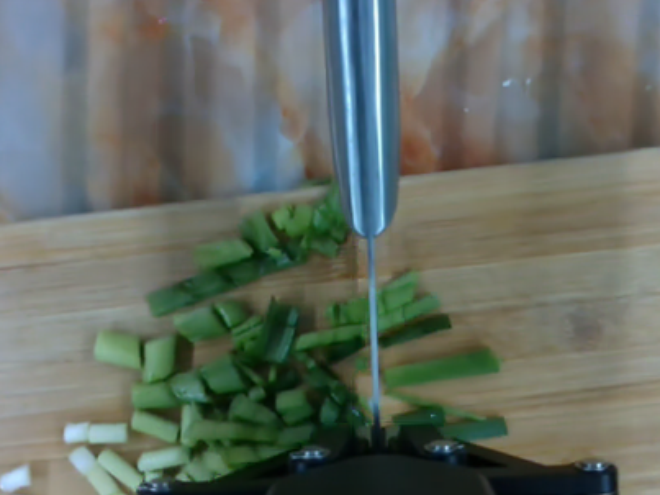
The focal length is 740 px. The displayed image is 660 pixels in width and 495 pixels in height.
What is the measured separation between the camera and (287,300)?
0.306 metres

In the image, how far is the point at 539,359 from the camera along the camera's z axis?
0.299 meters

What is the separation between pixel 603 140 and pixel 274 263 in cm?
14.8

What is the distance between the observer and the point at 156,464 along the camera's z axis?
1.005 feet

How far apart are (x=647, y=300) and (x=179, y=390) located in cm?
19.2

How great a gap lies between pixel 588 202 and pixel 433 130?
0.071 meters

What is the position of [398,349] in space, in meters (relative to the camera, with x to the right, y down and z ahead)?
(0.028, 0.042, 0.303)

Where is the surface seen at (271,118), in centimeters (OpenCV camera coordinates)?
(-2.5, -5.5, 31.8)

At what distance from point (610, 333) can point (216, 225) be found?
0.167m

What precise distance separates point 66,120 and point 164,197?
0.052 m

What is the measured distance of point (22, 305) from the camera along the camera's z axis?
31.3cm

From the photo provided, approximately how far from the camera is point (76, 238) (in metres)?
0.310

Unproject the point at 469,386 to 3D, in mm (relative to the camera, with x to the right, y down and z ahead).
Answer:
(57, 57, 302)

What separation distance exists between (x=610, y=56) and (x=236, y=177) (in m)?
0.167

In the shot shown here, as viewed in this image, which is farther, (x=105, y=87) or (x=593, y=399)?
(x=105, y=87)

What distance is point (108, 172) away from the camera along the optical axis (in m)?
0.325

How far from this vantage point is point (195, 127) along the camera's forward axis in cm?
32.1

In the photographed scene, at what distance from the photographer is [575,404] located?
299mm

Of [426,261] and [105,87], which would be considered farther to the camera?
[105,87]

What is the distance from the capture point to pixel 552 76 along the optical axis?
307 mm
